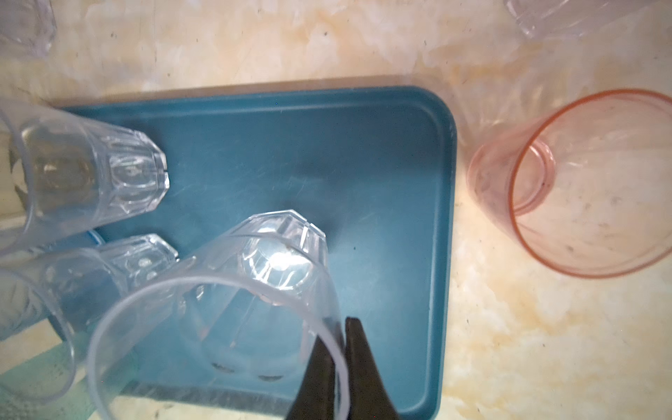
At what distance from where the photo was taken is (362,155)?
18.2cm

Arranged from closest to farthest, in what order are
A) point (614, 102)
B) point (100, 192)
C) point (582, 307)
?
1. point (614, 102)
2. point (100, 192)
3. point (582, 307)

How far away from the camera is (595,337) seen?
18.2cm

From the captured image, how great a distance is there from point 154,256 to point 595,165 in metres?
0.35

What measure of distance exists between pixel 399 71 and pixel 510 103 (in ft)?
0.26

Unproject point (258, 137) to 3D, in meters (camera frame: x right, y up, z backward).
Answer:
(-0.065, 0.053, -0.192)

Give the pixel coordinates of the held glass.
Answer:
(254,291)

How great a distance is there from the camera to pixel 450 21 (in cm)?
16.2

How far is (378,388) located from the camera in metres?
0.06

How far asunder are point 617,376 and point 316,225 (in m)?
0.26

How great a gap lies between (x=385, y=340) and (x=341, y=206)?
0.12m

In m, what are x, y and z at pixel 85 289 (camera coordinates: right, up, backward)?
(-0.166, -0.051, -0.155)

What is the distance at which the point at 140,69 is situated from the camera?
7.94 inches

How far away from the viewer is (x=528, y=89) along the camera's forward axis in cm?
16.2

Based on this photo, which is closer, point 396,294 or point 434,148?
point 434,148

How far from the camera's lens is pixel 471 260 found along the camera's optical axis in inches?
7.34

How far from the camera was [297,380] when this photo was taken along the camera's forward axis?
108 mm

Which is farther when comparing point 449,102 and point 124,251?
point 124,251
